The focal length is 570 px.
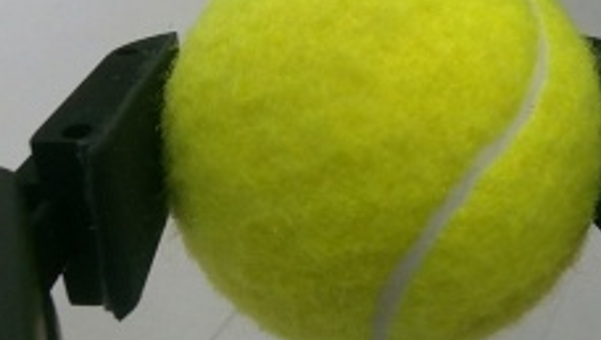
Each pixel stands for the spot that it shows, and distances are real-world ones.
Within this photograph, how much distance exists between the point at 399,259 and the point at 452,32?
29mm

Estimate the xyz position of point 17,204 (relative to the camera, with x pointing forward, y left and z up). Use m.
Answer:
(0.073, 0.035, -0.004)

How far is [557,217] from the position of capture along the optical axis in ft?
0.247

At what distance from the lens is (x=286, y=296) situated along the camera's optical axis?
8.0cm

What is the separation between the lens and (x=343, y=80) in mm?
70

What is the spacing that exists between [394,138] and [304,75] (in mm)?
14

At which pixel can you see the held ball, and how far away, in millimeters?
(383, 135), 69 millimeters

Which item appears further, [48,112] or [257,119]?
[48,112]

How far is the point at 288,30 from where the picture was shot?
2.87 inches

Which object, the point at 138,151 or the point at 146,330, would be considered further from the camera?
the point at 146,330

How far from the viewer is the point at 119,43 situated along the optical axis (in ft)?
0.909

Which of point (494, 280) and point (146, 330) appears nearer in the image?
point (494, 280)

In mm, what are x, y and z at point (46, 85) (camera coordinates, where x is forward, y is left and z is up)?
(261, 114, 38)

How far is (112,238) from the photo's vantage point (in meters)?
0.081

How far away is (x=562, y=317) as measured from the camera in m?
0.201

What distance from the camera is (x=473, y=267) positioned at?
7.3 cm
